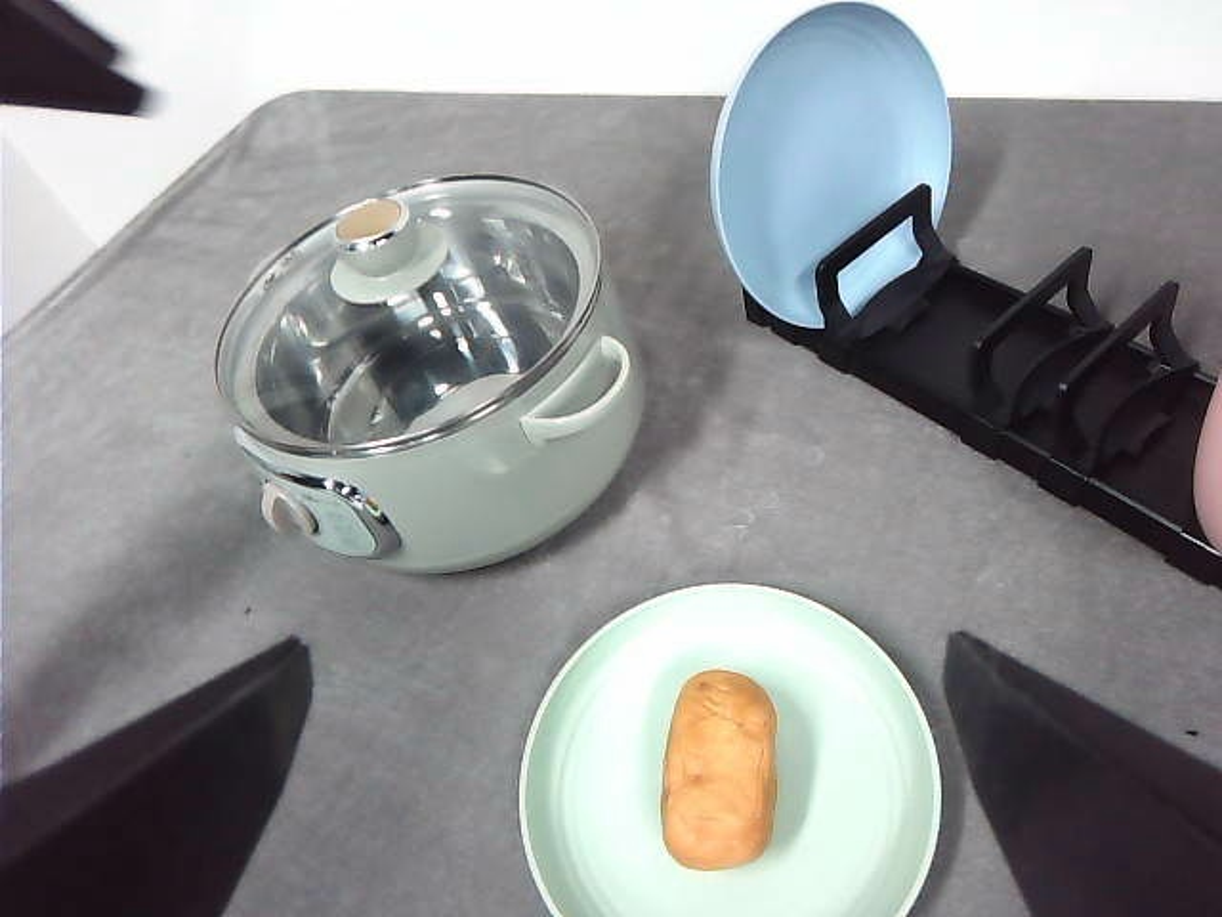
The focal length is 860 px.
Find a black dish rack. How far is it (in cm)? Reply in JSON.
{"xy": [1028, 411], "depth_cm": 51.2}
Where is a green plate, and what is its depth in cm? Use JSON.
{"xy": [860, 797], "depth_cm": 41.0}
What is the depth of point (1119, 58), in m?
0.687
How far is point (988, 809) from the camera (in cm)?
10.4
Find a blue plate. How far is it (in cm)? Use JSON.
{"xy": [833, 125], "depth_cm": 56.8}
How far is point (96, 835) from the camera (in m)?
0.073
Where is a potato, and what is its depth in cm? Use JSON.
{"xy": [718, 772], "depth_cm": 38.8}
